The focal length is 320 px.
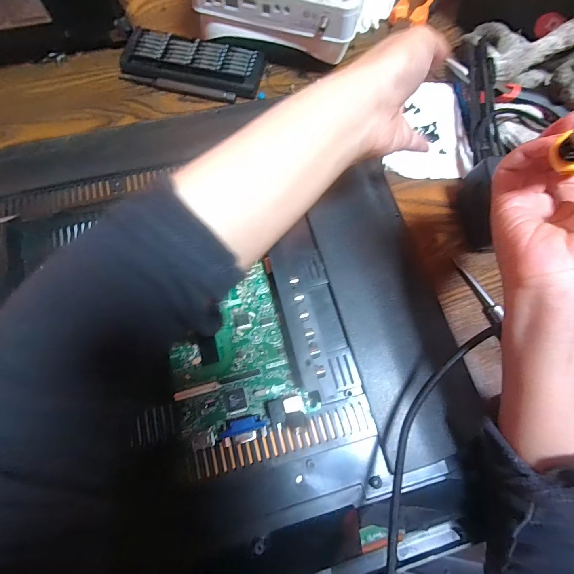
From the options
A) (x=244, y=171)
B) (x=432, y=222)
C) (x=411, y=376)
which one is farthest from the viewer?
(x=432, y=222)

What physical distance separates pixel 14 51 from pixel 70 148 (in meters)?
0.149

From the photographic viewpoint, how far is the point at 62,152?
305mm

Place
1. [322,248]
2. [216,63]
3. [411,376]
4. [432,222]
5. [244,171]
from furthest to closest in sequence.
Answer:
[216,63]
[432,222]
[322,248]
[411,376]
[244,171]

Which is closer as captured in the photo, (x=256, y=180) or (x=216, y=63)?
(x=256, y=180)

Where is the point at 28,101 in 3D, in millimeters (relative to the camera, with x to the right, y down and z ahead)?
(-284, -205, 353)

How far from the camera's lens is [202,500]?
21.3 cm

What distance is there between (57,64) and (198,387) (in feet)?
1.319

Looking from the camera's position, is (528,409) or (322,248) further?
(322,248)

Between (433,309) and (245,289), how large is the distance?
16.6 centimetres

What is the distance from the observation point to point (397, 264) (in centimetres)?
27.9

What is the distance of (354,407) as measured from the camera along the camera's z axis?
0.234 metres

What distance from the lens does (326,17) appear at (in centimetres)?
31.3

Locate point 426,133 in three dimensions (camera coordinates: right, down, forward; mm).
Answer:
(156, -171, 357)

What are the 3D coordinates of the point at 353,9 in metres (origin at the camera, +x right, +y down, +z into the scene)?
(0.065, -0.269, 0.310)

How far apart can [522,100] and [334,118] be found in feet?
0.992

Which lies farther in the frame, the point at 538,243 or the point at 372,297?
the point at 372,297

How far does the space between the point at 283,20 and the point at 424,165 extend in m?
0.207

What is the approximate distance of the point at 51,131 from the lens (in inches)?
13.68

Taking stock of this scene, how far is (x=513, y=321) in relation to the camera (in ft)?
0.582

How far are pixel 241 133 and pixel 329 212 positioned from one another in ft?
0.418

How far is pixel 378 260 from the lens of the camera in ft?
0.891

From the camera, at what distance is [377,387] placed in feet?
0.764
